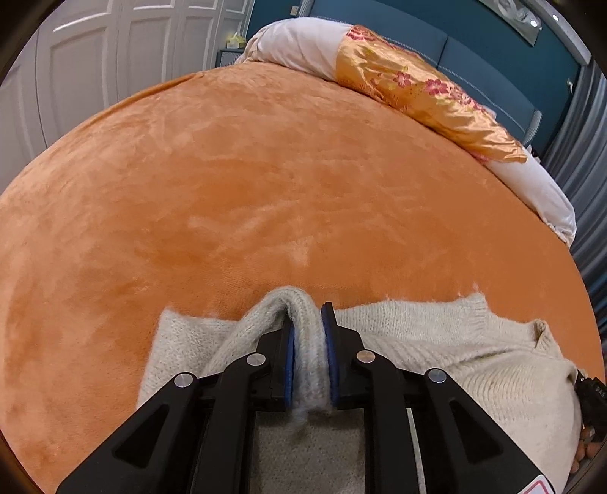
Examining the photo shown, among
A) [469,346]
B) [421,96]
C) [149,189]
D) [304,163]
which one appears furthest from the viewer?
[421,96]

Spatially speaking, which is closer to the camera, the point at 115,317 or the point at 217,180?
the point at 115,317

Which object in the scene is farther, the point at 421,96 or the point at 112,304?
the point at 421,96

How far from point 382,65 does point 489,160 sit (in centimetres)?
47.6

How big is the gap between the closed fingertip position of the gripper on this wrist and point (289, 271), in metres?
0.03

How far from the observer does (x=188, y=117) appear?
24.5cm

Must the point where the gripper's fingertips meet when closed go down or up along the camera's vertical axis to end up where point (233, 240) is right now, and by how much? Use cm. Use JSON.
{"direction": "up", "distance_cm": 4.3}

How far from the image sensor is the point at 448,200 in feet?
0.95

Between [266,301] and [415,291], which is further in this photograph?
[415,291]

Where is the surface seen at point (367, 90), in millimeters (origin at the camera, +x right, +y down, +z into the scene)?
(204, -533, 613)

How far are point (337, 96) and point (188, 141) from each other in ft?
1.45

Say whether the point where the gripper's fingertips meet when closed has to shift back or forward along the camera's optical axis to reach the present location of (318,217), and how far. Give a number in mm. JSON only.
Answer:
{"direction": "forward", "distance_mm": 56}

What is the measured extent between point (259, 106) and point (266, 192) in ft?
0.74

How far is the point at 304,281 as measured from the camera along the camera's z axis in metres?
0.15

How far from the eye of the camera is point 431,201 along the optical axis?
0.27 meters

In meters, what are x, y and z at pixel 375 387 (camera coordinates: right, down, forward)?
(0.022, 0.041, 0.062)

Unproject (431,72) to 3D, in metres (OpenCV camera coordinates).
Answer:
(0.414, -0.588, 0.508)

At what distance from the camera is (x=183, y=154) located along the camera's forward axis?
0.19 m

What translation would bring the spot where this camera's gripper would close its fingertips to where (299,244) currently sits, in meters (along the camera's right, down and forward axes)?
(-0.003, -0.041, 0.033)

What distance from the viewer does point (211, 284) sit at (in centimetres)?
12.6

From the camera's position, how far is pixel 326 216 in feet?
0.62

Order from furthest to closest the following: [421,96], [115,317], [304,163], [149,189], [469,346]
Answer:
[421,96] > [304,163] > [149,189] > [469,346] > [115,317]

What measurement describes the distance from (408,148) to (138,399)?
48.7cm

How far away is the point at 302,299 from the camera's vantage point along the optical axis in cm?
11.0

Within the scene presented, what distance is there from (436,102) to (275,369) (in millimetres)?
820

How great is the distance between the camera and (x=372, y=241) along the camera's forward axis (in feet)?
0.62

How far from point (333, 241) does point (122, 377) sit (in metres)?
0.17
